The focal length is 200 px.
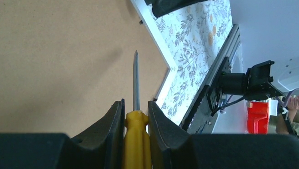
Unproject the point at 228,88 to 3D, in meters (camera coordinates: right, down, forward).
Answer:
(0.217, 0.011, 0.547)

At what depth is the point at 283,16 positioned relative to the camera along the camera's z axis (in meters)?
0.679

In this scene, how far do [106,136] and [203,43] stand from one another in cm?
44.2

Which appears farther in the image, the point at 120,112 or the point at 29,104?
the point at 29,104

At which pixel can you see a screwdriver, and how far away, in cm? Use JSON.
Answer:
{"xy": [136, 140], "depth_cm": 10.6}

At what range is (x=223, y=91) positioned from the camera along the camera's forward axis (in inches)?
22.12

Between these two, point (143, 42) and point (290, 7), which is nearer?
point (143, 42)

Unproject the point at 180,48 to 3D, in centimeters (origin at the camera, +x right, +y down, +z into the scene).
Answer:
(6.0, -7.0, 38.1)

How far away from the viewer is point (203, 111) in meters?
0.488

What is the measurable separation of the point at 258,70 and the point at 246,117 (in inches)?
20.83

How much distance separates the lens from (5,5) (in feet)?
0.462

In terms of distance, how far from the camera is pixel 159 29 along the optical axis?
0.318 m

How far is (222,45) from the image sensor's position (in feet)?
2.116

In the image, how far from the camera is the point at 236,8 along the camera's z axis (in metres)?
0.726

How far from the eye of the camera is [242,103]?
87.4 centimetres

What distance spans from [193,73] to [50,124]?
1.080 ft

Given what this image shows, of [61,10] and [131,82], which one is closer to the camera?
[61,10]

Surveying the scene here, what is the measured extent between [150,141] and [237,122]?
0.822 metres
